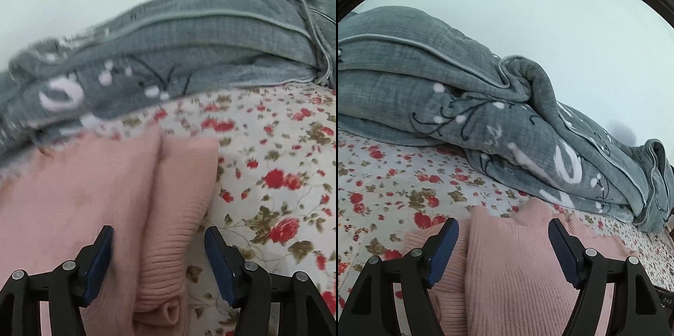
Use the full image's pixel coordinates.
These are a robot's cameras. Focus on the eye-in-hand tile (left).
As seen in the photo, which lies farther from the camera: the sweater @ (73,212) or the floral sheet @ (306,189)?
1. the floral sheet
2. the sweater
2

does the surface at (264,156) exceed 3 in in distance from the camera
1. Yes
2. No
1

Give me the range from the camera to the surface at (247,168).
1. 5.8 in
2. 12.0 in
1

What distance is the surface at (267,246) from the camera at?
1. 7.0 in
2. 2.0 in
3. 13.2 in
4. 3.7 in
4

Is the surface at (73,278) farther from the camera than the surface at (300,242), or is it the other way around?
1. the surface at (300,242)
2. the surface at (73,278)
1

Hey, which is nearer the camera, the surface at (89,262) or the surface at (162,32)?
1. the surface at (162,32)
2. the surface at (89,262)
2

